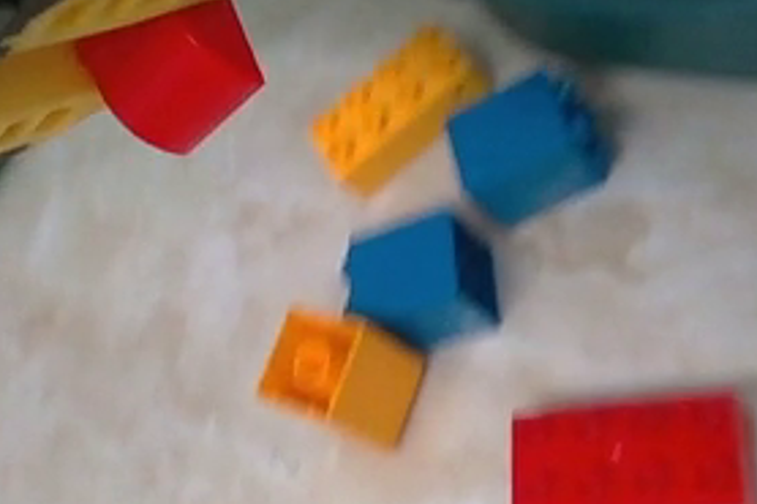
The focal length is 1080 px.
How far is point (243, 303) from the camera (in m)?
0.416
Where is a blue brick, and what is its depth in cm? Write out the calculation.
Pixel: (532, 148)
Endpoints: (460, 182), (594, 115)
Span in pixels = √((594 - 460)² + (182 - 115)²) = 150 px
Actual span ≈ 4.6 cm
Depth = focal length × actual span / span in pixels = 1080 × 4.6 / 150 = 33.1 cm
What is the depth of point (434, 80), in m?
0.385
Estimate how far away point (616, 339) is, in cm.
32.4
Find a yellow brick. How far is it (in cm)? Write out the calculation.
Pixel: (388, 121)
Endpoints: (329, 169), (464, 54)
Span in pixels = √((464 - 329)² + (169 - 54)²) = 177 px
Actual span ≈ 6.3 cm
Depth = focal length × actual span / span in pixels = 1080 × 6.3 / 177 = 38.4 cm
